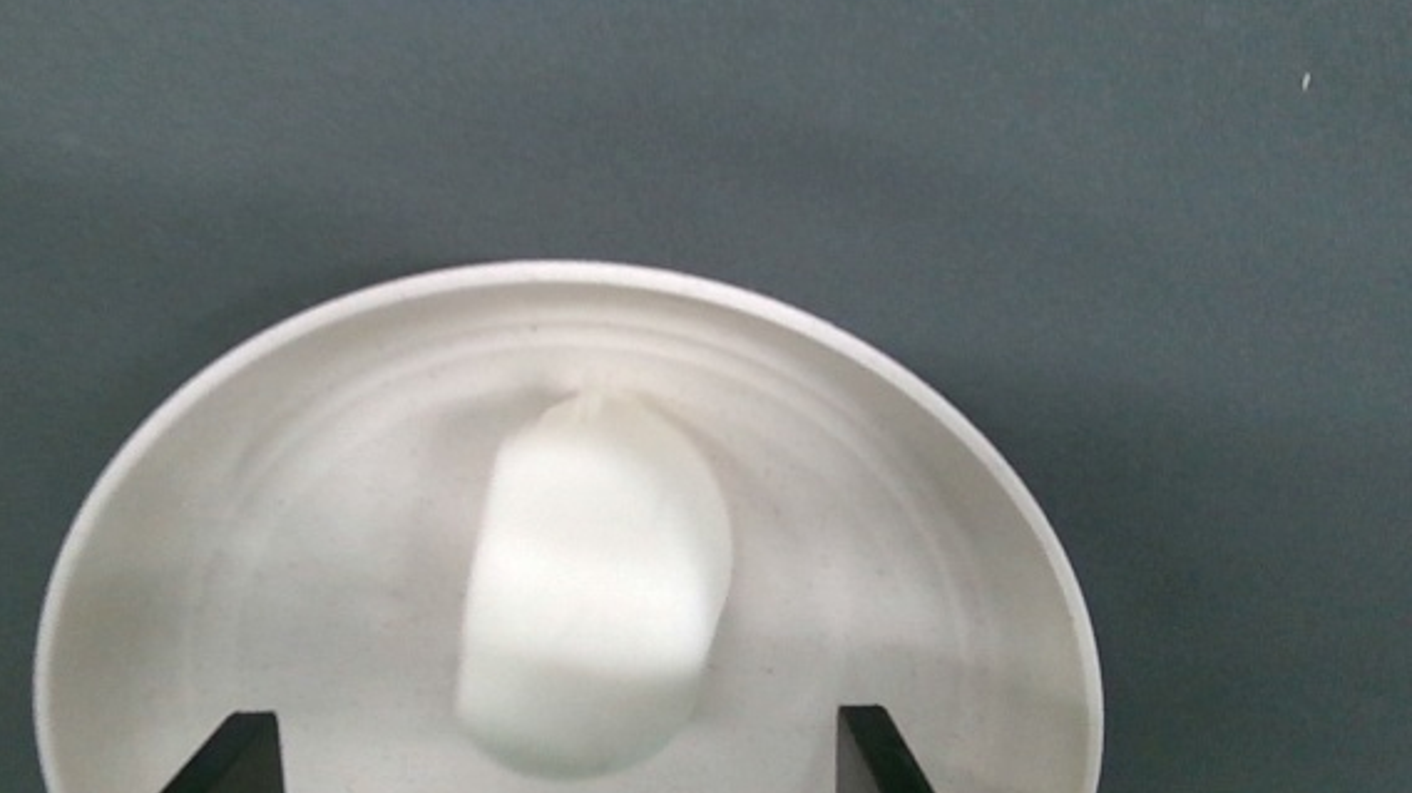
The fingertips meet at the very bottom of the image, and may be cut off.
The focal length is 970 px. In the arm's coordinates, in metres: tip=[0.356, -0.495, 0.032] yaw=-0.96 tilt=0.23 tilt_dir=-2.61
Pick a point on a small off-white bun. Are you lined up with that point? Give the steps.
Small off-white bun: at (592, 595)
Where the gripper would land: (573, 683)
Error right in the image ≈ 0.005 m
Error up in the image ≈ 0.019 m
Image right, in the arm's axes = (cos(yaw), sin(yaw)) = (cos(-0.96), sin(-0.96)) = (0.574, -0.819)
Image up, in the arm's axes = (-sin(yaw), cos(yaw)) = (0.819, 0.574)
Move = error right * image right + error up * image up = 0.005 * (0.574, -0.819) + 0.019 * (0.819, 0.574) = (0.018, 0.007) m
Goal = tip + move = (0.356, -0.495) + (0.018, 0.007) = (0.374, -0.488) m
Length of the move = sqrt(0.018^2 + 0.007^2) = 0.019 m
Lined up (within 0.02 m)? 0.019 < 0.02, so yes
